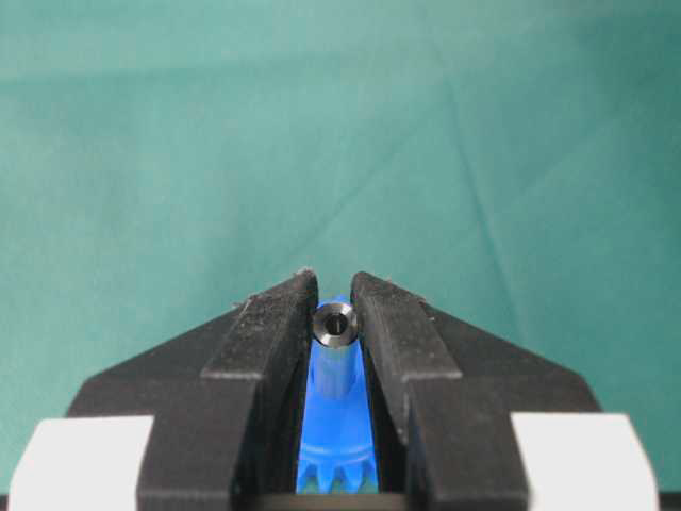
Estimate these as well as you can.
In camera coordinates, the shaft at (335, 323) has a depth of 154 millimetres.
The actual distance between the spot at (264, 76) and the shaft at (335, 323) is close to 201 millimetres.
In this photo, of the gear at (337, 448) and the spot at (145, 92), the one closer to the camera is the gear at (337, 448).
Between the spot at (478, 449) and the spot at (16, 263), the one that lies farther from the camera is the spot at (16, 263).
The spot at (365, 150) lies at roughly 307 millimetres from the camera.
